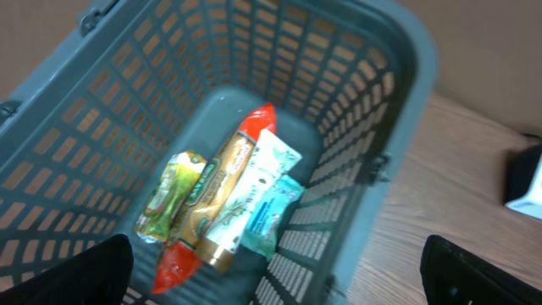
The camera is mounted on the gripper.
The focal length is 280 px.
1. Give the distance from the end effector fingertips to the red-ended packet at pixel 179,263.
31.0 centimetres.
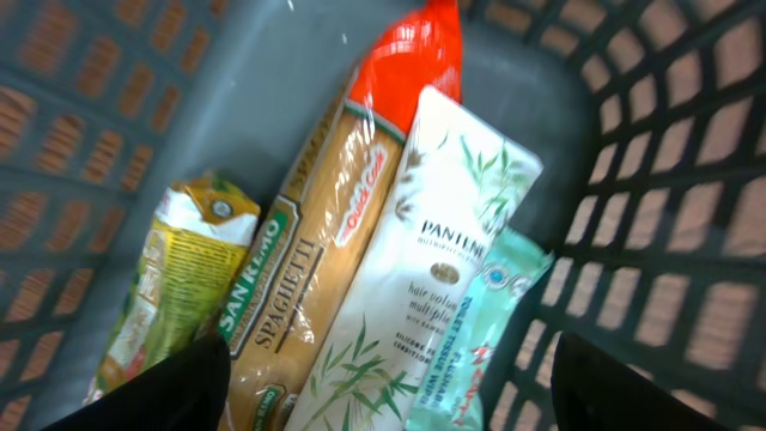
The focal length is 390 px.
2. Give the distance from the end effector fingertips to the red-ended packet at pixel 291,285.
9.5 centimetres.
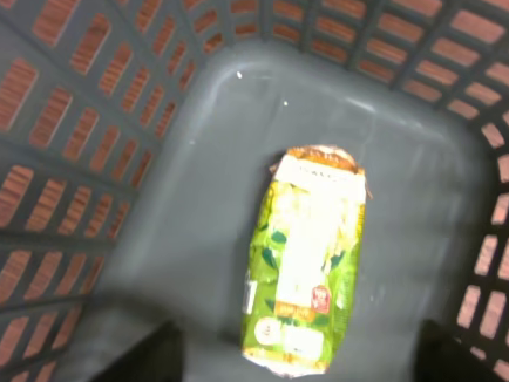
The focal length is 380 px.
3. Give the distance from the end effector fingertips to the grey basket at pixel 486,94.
21.6 centimetres.
